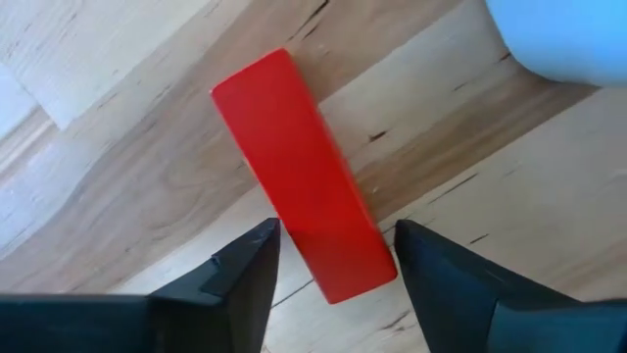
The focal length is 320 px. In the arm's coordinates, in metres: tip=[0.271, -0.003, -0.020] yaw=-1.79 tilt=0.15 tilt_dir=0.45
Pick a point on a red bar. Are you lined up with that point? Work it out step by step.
Red bar: at (299, 176)
Going straight down, the gripper lands at: (345, 235)
Gap right in the picture ≈ -0.013 m
Gap up in the picture ≈ 0.025 m
Picture right, in the arm's axes = (cos(yaw), sin(yaw)) = (cos(-1.79), sin(-1.79)) = (-0.217, -0.976)
Picture up, in the arm's axes = (-sin(yaw), cos(yaw)) = (0.976, -0.217)
Move = gap right × picture right + gap up × picture up = -0.013 × (-0.217, -0.976) + 0.025 × (0.976, -0.217) = (0.027, 0.007) m
Target = tip + move = (0.271, -0.003) + (0.027, 0.007) = (0.298, 0.004) m
Length of the move = √(0.027² + 0.007²) = 0.028 m
Lined up (within 0.02 m)? 0.028 ≥ 0.02, so no
